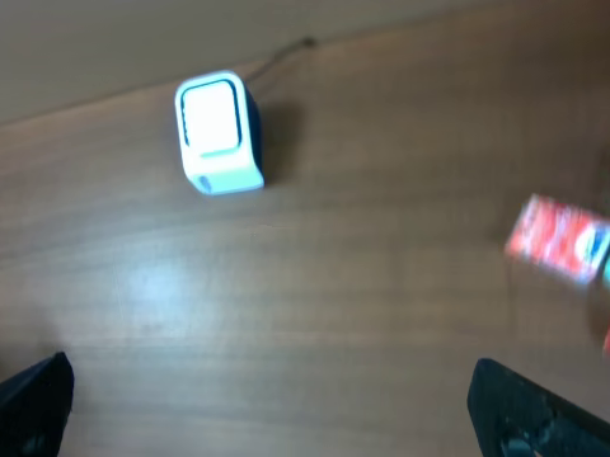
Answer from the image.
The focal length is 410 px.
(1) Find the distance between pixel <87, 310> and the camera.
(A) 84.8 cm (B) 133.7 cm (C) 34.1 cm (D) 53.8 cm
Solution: D
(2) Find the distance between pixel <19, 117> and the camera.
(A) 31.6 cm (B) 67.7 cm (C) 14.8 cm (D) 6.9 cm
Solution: B
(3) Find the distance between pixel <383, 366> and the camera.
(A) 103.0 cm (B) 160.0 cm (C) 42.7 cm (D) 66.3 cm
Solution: C
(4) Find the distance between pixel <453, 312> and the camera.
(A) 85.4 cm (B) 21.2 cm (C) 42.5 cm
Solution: C
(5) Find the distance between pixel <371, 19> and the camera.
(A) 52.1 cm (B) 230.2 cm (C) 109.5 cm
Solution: A
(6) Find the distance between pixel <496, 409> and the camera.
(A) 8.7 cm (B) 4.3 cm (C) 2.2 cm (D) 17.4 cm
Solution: A
